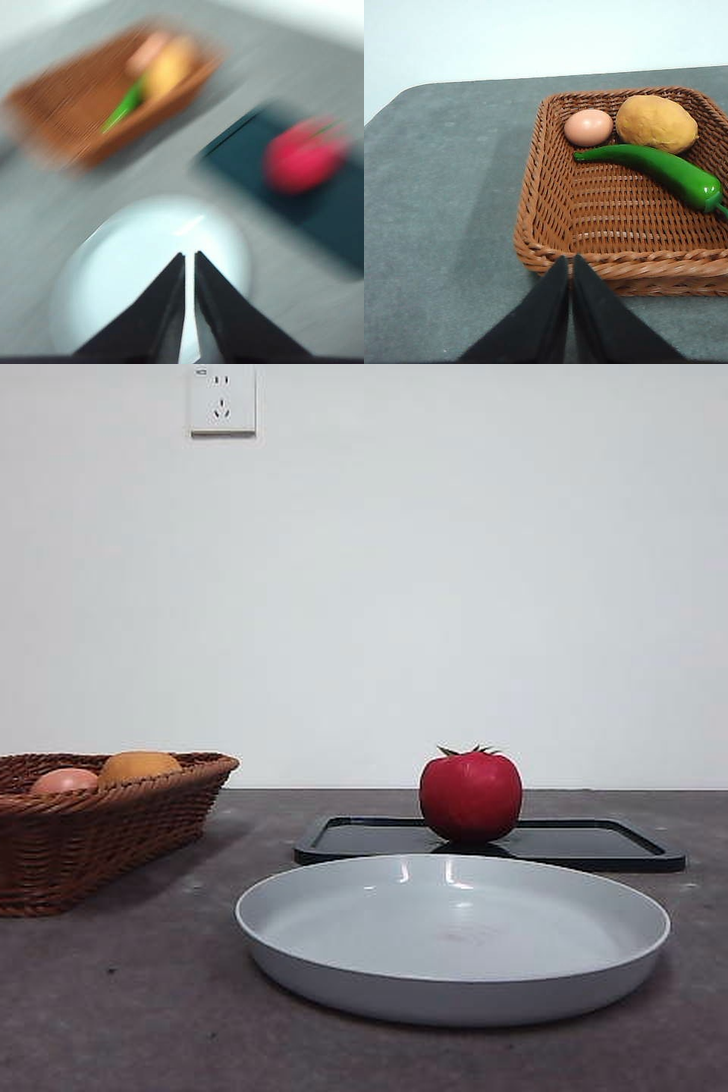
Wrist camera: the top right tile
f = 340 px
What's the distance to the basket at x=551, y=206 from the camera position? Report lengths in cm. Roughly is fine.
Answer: I'd say 28 centimeters.
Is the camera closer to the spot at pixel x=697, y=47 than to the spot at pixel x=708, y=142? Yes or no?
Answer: No.
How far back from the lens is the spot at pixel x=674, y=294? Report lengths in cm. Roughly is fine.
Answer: It's roughly 24 centimeters from the lens.
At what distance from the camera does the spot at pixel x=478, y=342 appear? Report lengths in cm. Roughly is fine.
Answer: Looks like 7 centimeters.
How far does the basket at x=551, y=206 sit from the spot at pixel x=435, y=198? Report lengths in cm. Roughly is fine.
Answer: Roughly 15 centimeters.
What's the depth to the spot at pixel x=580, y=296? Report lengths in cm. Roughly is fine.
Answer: Estimated at 10 centimeters.
